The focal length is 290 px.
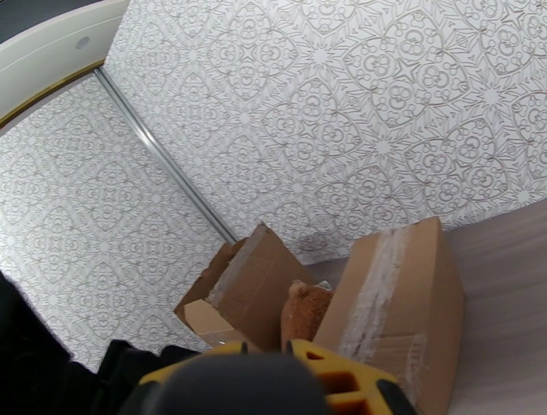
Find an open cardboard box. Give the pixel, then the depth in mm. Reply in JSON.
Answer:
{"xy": [246, 286], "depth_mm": 482}

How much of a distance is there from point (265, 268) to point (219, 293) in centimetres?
11.9

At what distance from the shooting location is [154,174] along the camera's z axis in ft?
2.79

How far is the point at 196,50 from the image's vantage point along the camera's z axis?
23.24 inches

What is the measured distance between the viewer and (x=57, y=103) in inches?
26.69

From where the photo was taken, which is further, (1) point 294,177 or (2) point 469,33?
(1) point 294,177

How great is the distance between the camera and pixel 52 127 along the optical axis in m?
0.66

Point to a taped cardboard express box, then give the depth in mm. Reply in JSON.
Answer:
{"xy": [396, 293], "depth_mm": 270}

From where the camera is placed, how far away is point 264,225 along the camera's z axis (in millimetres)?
588

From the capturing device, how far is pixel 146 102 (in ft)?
2.58

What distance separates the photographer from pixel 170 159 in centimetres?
87.5

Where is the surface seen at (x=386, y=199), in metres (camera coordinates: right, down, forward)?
(0.249, -0.020, 0.574)

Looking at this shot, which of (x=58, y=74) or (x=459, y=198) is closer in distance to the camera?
(x=459, y=198)

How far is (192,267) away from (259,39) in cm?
66.4

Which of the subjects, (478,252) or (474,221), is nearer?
(478,252)

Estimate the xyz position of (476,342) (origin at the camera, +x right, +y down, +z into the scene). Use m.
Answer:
(0.281, 0.182, 0.270)

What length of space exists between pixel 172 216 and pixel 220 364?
83.8 centimetres

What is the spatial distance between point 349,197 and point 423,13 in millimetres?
428

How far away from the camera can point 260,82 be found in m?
0.57
